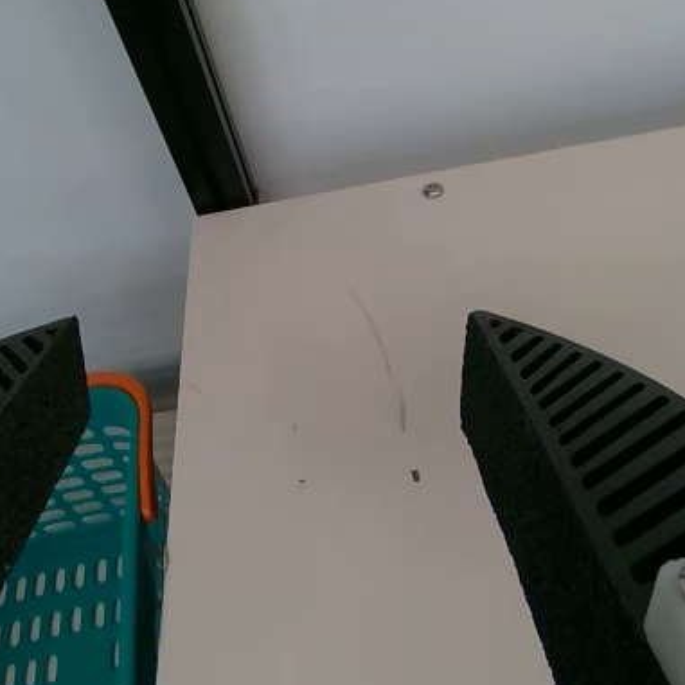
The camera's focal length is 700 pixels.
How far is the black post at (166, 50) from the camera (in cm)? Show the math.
Real size ~ 4.5 cm
Endpoints: (134, 65), (203, 35)
Apparent size = sqrt((203 - 134)**2 + (65 - 35)**2) = 75 px
Depth = focal length * real size / apparent size = 700 * 4.5 / 75 = 42.0 cm
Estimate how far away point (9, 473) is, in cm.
10.4
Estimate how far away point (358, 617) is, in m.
0.32
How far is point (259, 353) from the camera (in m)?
0.42
